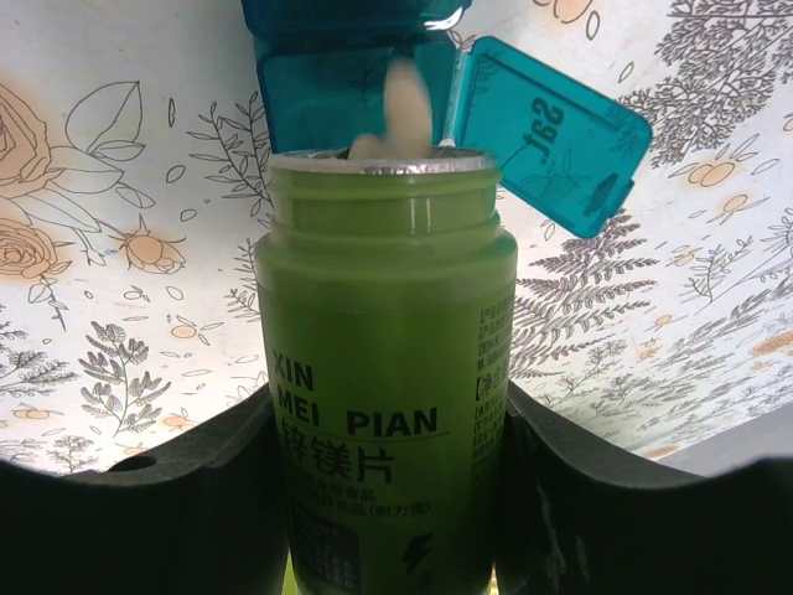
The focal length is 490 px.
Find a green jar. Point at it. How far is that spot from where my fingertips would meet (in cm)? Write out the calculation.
Where the fingertips would meet: at (392, 365), depth: about 14.9 cm
Green jar: at (387, 259), depth: about 7.2 cm
Ahead = object depth - fingertip depth = 7.2 - 14.9 = -7.7 cm
Right of the fingertips: about 0.0 cm
Down from the fingertips: about -2.6 cm
Straight-line distance = sqrt(ahead^2 + right^2 + down^2) = sqrt((-7.7)^2 + 0.0^2 + (-2.6)^2) = 8.1 cm
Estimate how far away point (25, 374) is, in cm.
19.7
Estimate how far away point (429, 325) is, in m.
0.075
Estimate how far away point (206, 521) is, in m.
0.061
